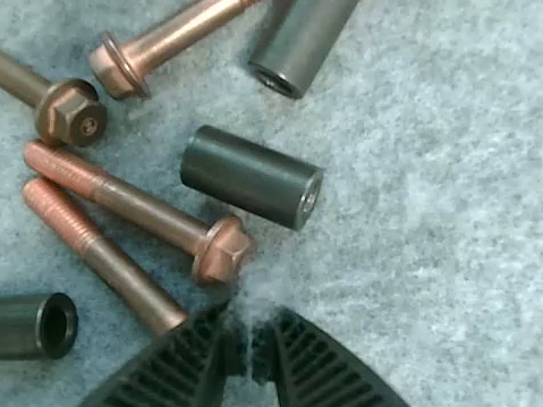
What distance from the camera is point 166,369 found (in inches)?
3.89

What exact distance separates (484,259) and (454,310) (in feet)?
0.05

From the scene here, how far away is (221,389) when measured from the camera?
11.5 centimetres

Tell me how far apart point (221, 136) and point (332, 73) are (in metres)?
0.04

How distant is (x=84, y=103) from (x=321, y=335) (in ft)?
0.29

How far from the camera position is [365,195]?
138 millimetres

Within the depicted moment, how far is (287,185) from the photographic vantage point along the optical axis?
122mm

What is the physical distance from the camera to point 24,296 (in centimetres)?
13.6

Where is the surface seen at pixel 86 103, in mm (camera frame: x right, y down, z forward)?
(-50, -27, 141)

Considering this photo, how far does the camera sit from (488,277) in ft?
0.42

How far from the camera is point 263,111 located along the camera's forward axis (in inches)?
5.78

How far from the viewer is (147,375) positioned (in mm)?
96

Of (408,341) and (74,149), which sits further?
(74,149)

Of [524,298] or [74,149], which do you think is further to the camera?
[74,149]

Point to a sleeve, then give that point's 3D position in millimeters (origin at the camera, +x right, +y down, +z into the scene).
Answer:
(251,177), at (-5, -6, 124)

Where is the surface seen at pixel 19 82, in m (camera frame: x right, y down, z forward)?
(-0.072, -0.035, 0.151)

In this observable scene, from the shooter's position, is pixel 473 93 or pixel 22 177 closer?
pixel 473 93

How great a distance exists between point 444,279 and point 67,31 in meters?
0.13
